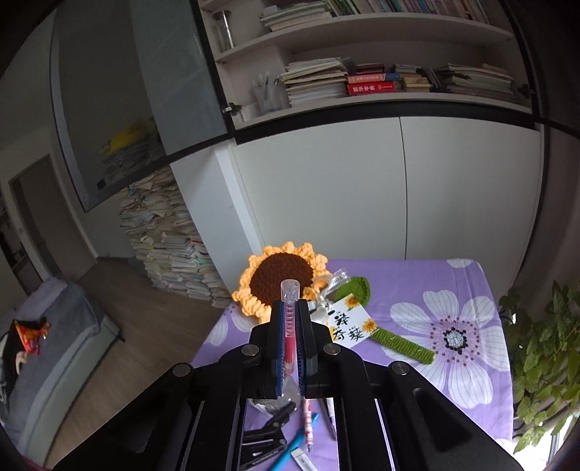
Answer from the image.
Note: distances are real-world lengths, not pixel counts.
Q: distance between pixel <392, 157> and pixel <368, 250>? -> 13.0 in.
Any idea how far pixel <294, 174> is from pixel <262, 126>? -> 7.3 in.
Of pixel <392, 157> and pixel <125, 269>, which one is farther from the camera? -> Pixel <125, 269>.
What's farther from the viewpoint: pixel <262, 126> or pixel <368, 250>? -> Pixel <368, 250>.
